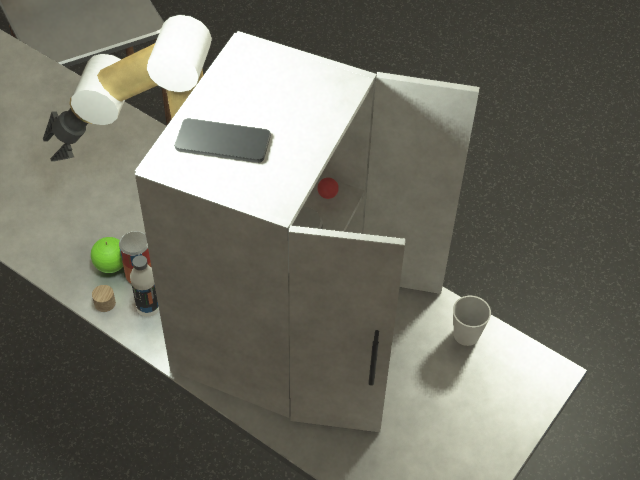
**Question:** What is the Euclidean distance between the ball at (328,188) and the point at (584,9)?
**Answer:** roughly 2.44 meters

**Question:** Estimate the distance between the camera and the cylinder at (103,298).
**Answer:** roughly 2.34 meters

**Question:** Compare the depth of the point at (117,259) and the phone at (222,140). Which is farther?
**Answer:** the point at (117,259)

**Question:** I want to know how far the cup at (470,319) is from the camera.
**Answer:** roughly 2.34 meters

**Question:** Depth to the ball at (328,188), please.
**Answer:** roughly 2.12 meters

